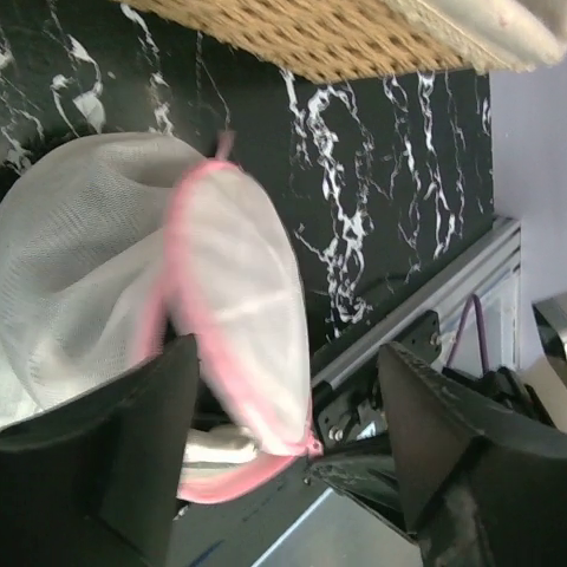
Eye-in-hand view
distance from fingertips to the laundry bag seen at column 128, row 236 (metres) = 0.10
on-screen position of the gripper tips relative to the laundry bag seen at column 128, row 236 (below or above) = below
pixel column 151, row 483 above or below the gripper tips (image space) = below
